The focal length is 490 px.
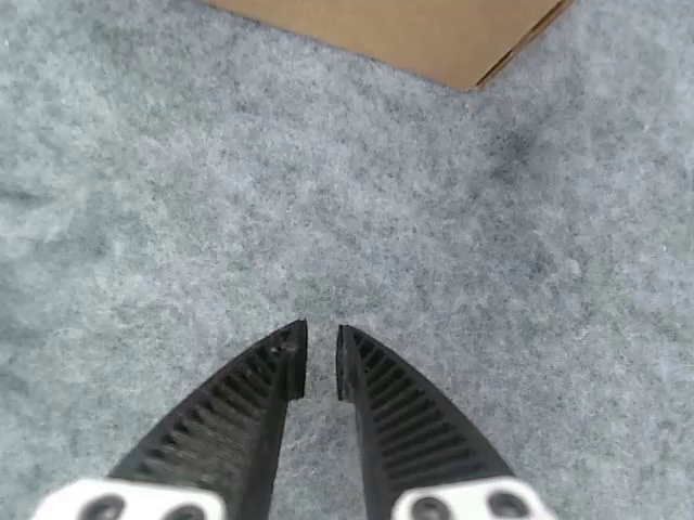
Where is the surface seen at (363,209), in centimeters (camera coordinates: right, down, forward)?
(0.9, -1.9, 21.0)

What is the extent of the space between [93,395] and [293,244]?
0.09 metres

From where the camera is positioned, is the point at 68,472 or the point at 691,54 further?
the point at 691,54

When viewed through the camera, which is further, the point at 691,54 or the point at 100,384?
the point at 691,54

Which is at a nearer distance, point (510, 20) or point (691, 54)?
point (510, 20)

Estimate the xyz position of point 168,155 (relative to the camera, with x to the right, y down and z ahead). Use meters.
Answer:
(-0.067, -0.039, 0.193)

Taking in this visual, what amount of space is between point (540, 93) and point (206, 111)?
5.91 inches

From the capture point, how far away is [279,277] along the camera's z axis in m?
0.20

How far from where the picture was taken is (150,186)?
0.19 m

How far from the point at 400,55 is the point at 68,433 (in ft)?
0.61

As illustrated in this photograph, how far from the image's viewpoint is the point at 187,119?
7.72 inches

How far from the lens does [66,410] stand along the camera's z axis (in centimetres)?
16.9

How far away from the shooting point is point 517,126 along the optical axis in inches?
8.87

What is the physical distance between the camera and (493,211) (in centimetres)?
22.0

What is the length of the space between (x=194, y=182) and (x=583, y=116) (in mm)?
179

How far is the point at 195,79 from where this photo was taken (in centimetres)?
19.7

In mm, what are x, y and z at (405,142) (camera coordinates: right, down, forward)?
(27, -48, 213)

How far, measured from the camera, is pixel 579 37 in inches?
9.21

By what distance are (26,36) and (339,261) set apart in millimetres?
146

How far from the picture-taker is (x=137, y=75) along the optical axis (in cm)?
19.2

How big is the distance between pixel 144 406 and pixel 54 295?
50mm
